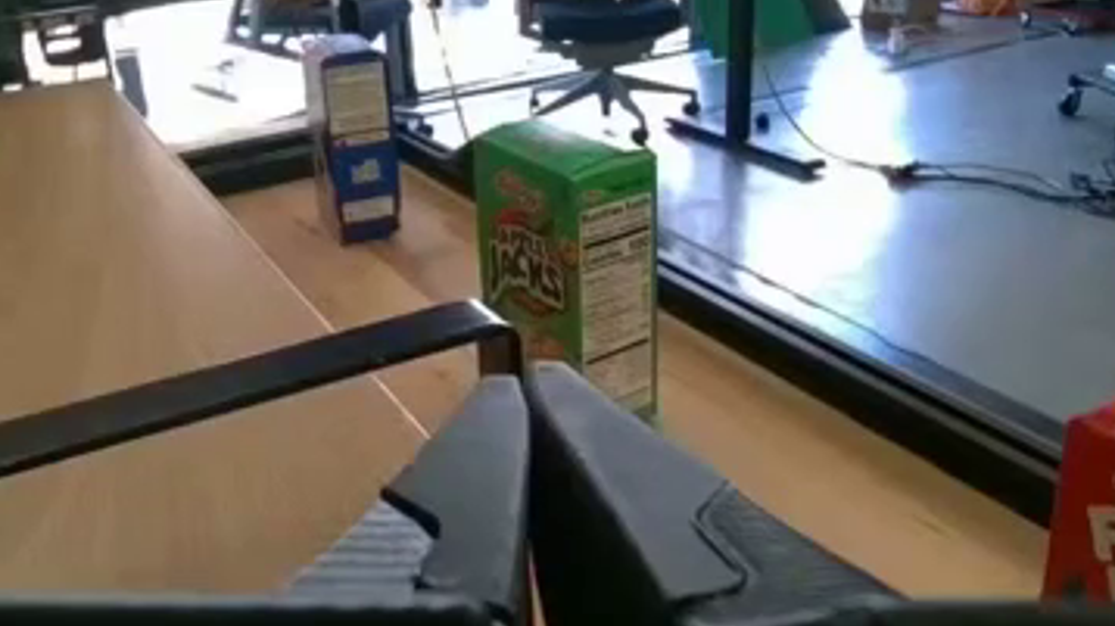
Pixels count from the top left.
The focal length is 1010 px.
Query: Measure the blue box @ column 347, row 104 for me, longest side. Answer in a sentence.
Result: I'd put the blue box @ column 347, row 104 at 13.4 cm.
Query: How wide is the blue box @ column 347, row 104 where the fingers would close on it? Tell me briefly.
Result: Just about 5.0 cm.
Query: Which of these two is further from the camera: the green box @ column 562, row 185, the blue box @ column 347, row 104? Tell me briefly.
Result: The blue box, I'd say.
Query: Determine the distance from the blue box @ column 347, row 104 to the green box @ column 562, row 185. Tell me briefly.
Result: Estimated: 28.4 cm.
